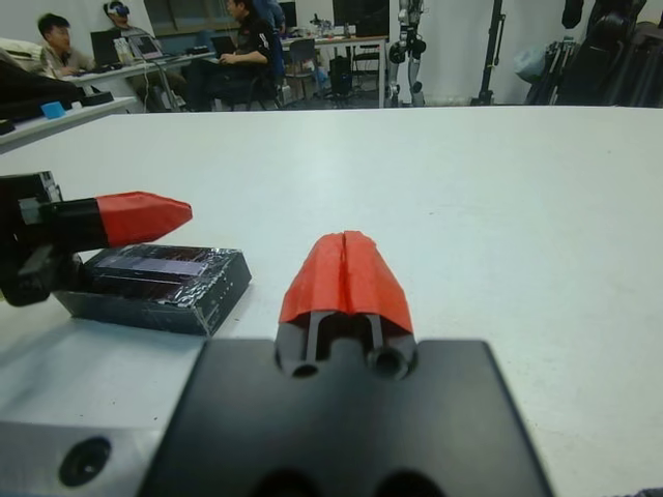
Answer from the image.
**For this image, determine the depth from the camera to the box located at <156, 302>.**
Approximately 17.5 centimetres.

